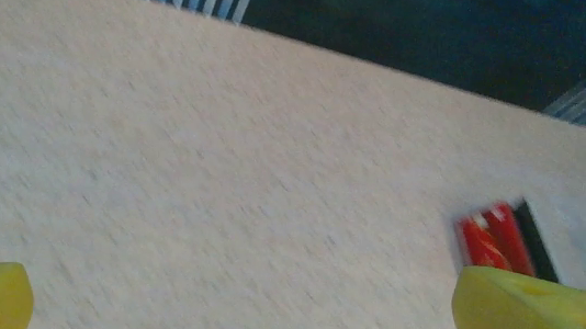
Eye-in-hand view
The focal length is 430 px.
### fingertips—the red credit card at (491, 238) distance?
Estimated at 39.7 cm.

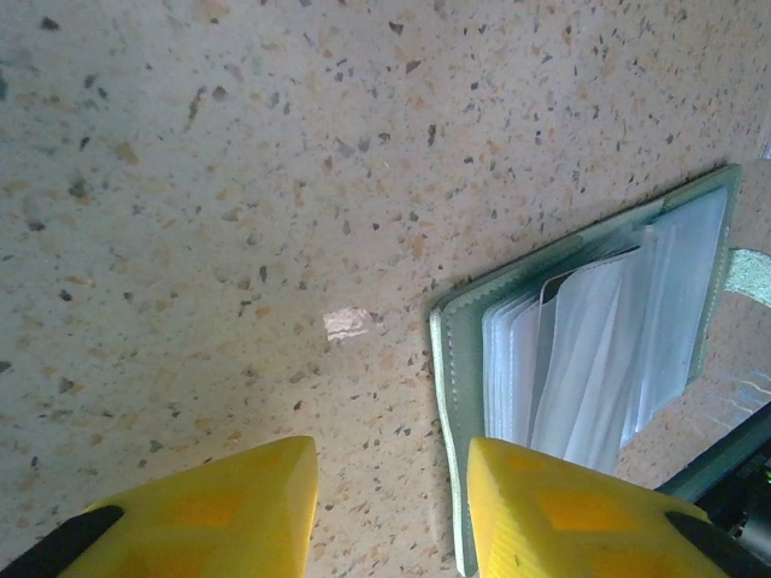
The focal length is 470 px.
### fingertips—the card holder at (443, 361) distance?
Estimated at 3.2 cm.

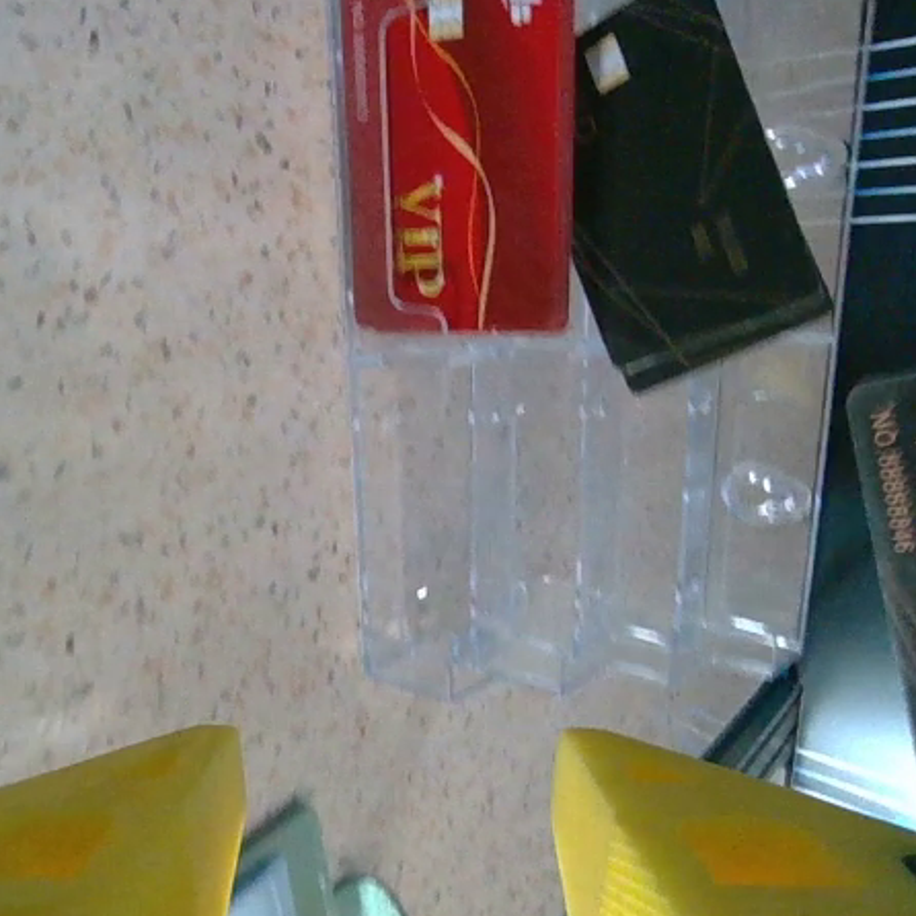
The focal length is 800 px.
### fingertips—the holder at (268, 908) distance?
Estimated at 15.9 cm.

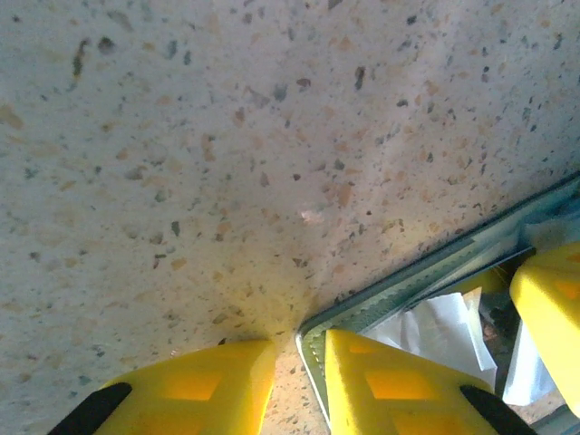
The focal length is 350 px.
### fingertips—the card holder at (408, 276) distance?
Estimated at 3.6 cm.

